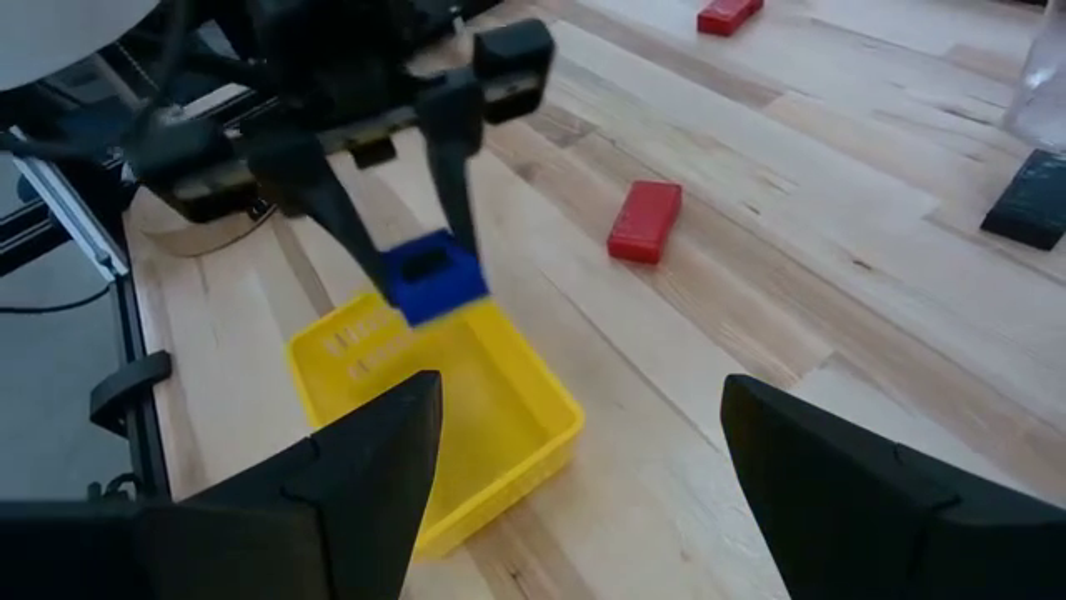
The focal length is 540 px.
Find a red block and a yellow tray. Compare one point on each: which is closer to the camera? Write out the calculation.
Red block: at (645, 219), depth ≈ 36.5 cm
Yellow tray: at (512, 410), depth ≈ 31.9 cm
Comparison: 31.9 < 36.5
Answer: yellow tray
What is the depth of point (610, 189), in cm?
41.5
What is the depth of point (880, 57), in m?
0.436
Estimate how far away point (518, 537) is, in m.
0.277
